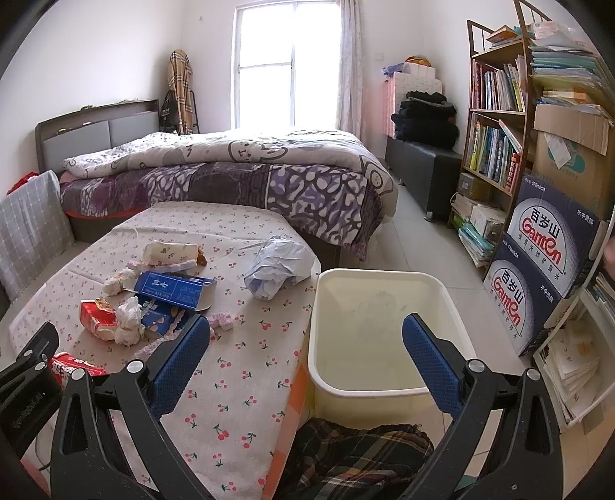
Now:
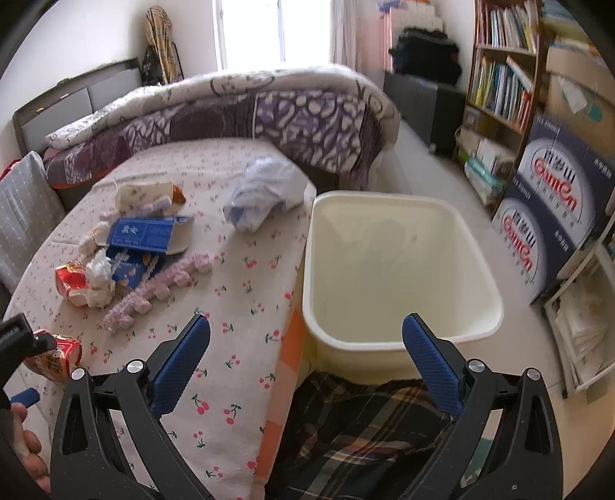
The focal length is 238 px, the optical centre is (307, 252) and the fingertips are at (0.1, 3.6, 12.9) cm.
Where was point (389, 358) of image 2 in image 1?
[379, 406]
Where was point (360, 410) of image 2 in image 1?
[354, 447]
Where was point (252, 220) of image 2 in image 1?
[268, 291]
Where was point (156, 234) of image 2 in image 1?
[186, 293]
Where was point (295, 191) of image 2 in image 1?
[304, 268]
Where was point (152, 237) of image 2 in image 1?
[182, 294]
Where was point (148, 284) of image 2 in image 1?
[175, 332]
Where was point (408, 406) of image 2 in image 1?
[394, 444]
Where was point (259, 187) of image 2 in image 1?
[276, 264]
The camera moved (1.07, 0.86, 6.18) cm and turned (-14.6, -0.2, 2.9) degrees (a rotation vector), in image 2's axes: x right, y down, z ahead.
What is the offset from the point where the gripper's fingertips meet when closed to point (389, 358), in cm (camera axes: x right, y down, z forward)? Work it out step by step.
Same point in image 1: (379, 406)
Lens distortion: too large to triangulate
Depth ≈ 21.0 cm
Right of the camera ≈ 8.1 cm
Down from the camera ≈ 10.6 cm
Offset = (right, down, depth) - fingertips = (8.1, 10.6, 21.0) - (0.1, 3.6, 12.9) = (8.0, 7.0, 8.1) cm
Between the fingers? no
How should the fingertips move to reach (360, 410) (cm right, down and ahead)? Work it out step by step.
Same point in image 1: (354, 447)
Lens distortion: too large to triangulate
Depth ≈ 21.7 cm
Right of the camera ≈ 5.9 cm
Down from the camera ≈ 17.7 cm
Offset = (right, down, depth) - fingertips = (5.9, 17.7, 21.7) - (0.1, 3.6, 12.9) = (5.8, 14.1, 8.8) cm
Between the fingers? no
